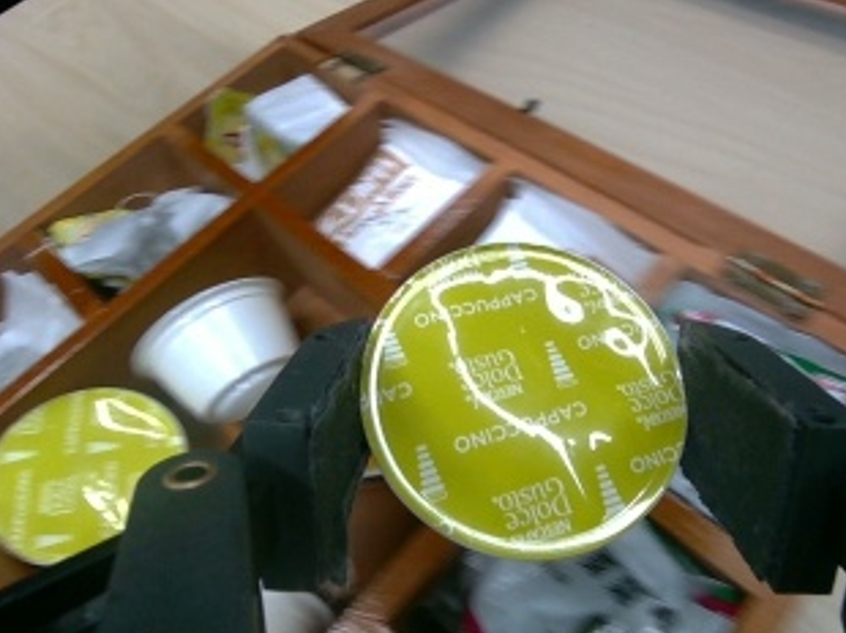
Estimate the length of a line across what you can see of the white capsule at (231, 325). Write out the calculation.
Actual span ≈ 4.8 cm
Opposite edges: (175, 400), (268, 278)
Apparent span = √((268 − 175)² + (400 − 278)²) = 153 px
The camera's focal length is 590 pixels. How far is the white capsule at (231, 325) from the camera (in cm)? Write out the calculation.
Distance = focal length × actual span / apparent span = 590 × 4.8 / 153 = 18.5 cm
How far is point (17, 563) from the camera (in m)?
0.161
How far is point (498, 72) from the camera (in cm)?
29.4
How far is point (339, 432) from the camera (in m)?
0.075
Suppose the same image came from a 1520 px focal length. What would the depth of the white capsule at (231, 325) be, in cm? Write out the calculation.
Distance = focal length × actual span / apparent span = 1520 × 4.8 / 153 = 47.7 cm
